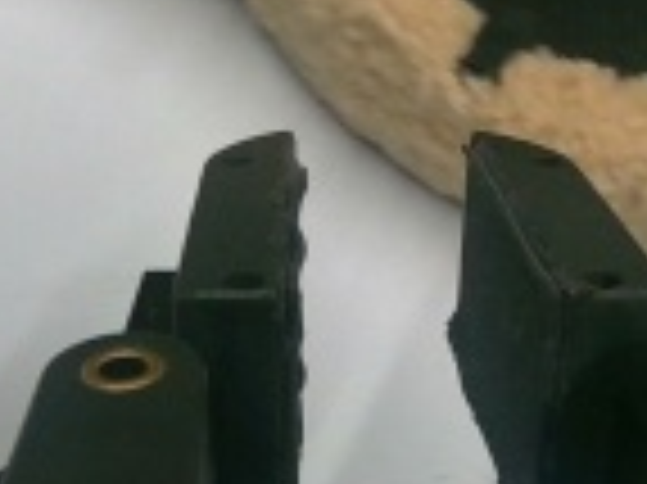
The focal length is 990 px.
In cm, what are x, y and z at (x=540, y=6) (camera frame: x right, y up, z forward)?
(3.8, 4.2, 17.5)

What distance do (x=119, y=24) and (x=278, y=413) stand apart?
111 mm

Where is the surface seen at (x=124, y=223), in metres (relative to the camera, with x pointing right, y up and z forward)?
(-0.032, 0.003, 0.157)

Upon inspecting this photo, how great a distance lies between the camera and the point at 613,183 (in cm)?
16.2

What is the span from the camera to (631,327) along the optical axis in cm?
8.1

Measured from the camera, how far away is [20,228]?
0.153 m

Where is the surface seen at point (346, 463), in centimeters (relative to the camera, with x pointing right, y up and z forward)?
(0.3, -3.3, 14.4)

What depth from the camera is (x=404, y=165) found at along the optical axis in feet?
0.564

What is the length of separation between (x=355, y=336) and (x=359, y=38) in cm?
5.0

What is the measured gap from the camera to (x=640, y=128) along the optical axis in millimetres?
165

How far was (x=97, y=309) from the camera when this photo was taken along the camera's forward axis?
14.8cm

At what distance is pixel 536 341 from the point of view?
3.36 inches

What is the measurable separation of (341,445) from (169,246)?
0.041 meters

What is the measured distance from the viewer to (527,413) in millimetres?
89

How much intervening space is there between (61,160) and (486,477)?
0.084 meters

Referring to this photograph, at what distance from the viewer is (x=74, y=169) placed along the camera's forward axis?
0.525 feet
